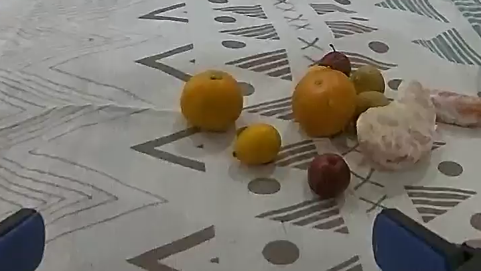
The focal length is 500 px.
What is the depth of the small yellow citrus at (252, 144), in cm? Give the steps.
True size ≈ 2.8 cm
Edges: (234, 144), (281, 144)
Size in the image = 281 − 234 = 47 px
Distance from the camera = focal length × true size / size in the image = 500 × 2.8 / 47 = 29.8 cm
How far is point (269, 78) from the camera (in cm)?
37.0
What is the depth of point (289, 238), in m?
0.249
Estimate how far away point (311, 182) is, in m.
0.276
